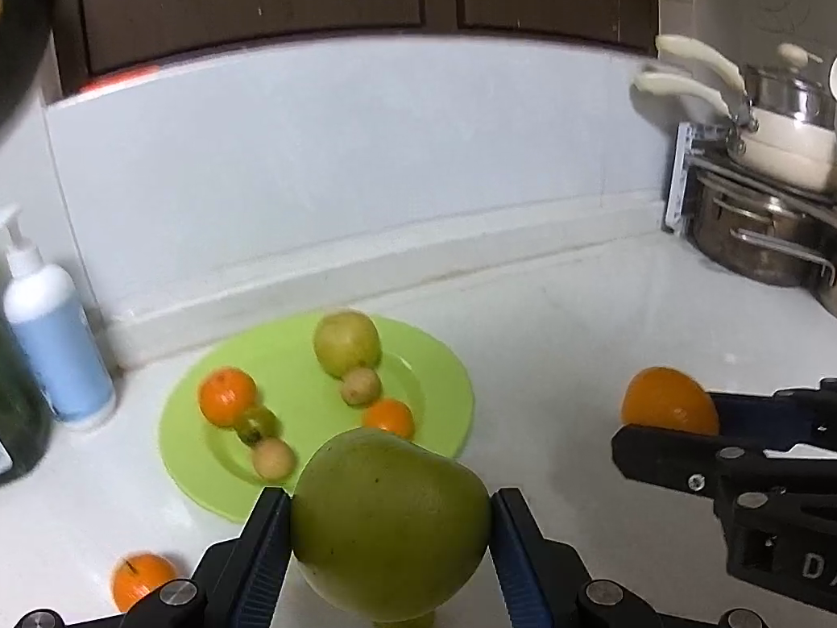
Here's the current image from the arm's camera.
Comparing how far the green apple located at [388, 517] and the lime green plate are from the camera, the nearer is the green apple.
A grasp on the green apple located at [388, 517] requires a jaw opening of about 44 millimeters.
